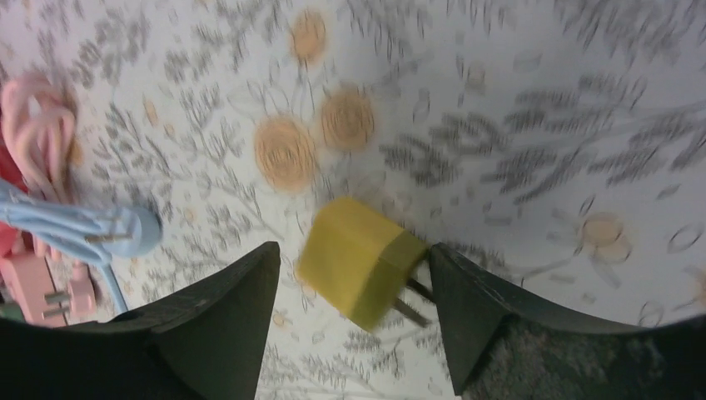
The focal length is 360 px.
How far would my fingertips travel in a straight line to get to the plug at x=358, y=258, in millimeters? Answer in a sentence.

From the fingertips, the distance to the plug at x=358, y=258 comes to 9mm.

